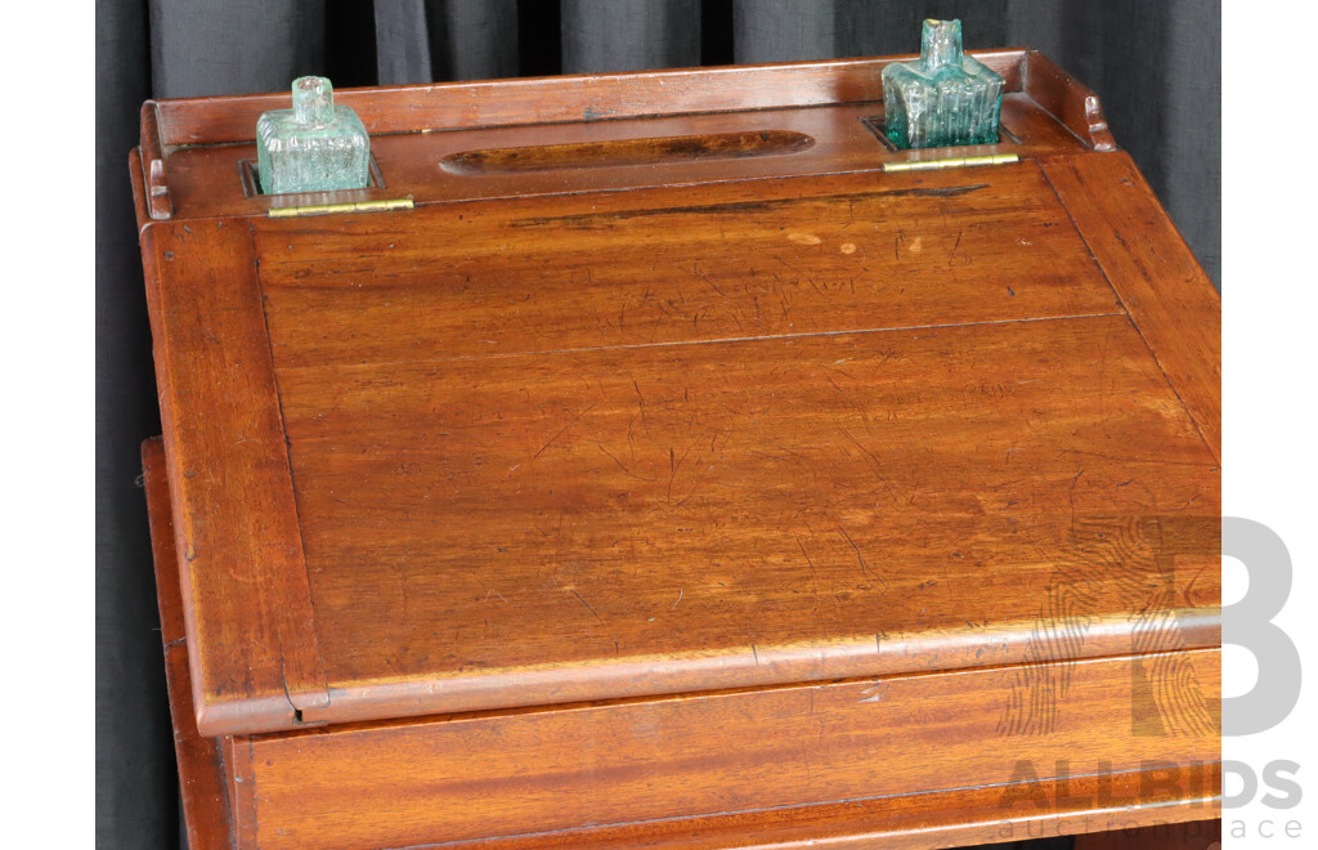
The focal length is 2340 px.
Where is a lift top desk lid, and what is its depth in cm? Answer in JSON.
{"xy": [668, 398], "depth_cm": 110.8}
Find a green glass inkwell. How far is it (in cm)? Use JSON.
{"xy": [941, 95], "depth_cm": 127.5}
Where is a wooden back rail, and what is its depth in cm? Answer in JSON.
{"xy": [594, 102], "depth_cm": 133.5}
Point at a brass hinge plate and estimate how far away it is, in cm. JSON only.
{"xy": [341, 209], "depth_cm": 120.2}
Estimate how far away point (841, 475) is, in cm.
107.6
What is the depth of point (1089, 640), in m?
1.031
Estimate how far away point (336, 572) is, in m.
1.024
